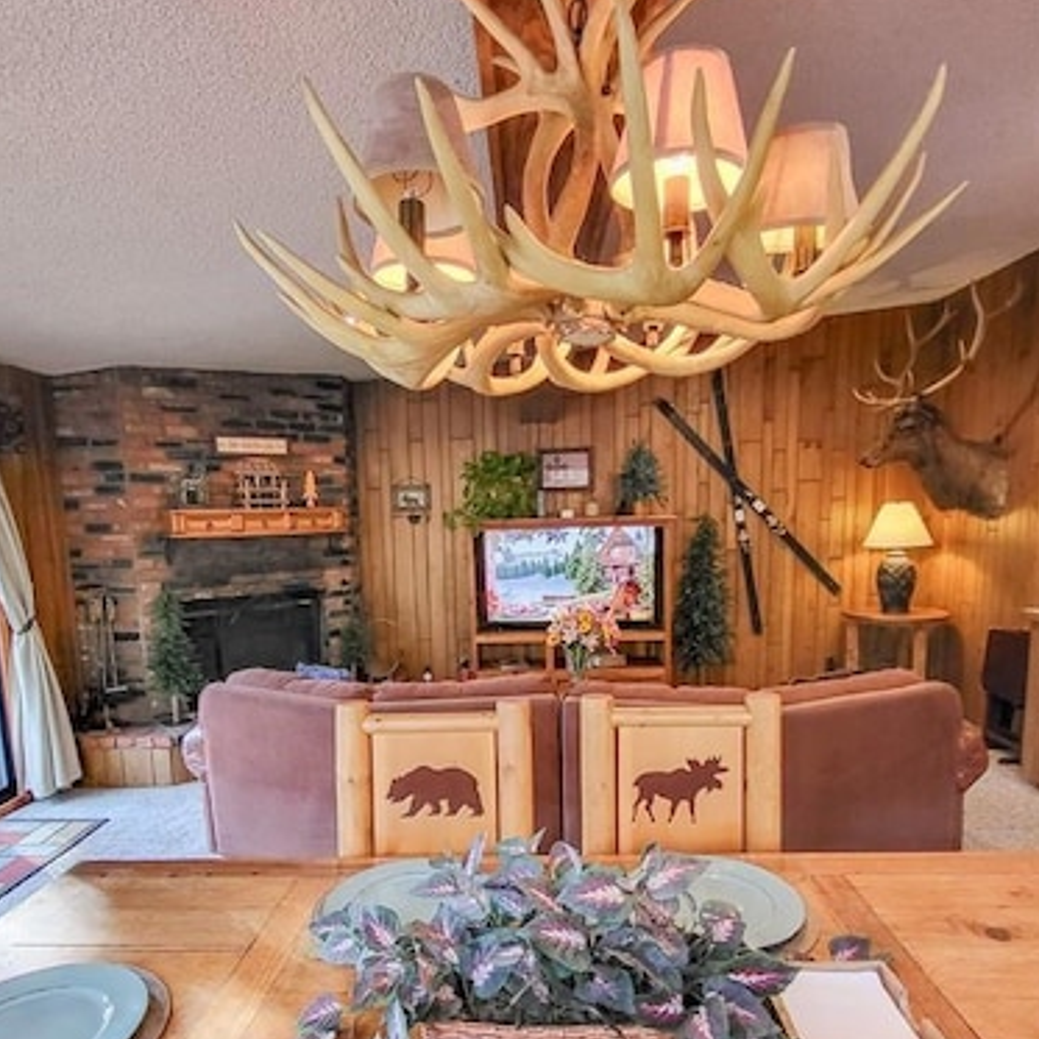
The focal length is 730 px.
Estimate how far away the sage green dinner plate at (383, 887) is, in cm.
130.0
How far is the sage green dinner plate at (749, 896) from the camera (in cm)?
122.4
